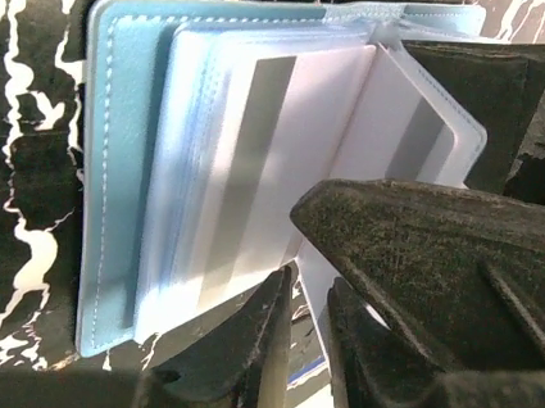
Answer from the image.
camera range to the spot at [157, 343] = 0.179 meters
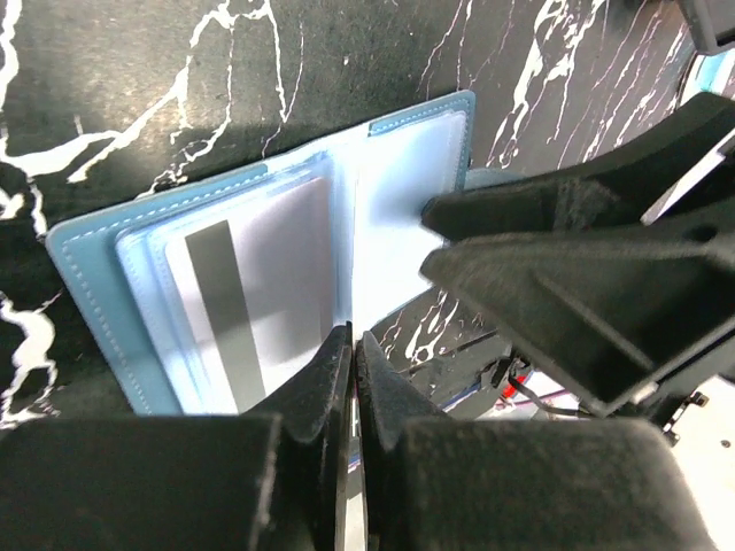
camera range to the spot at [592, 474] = 0.031 meters
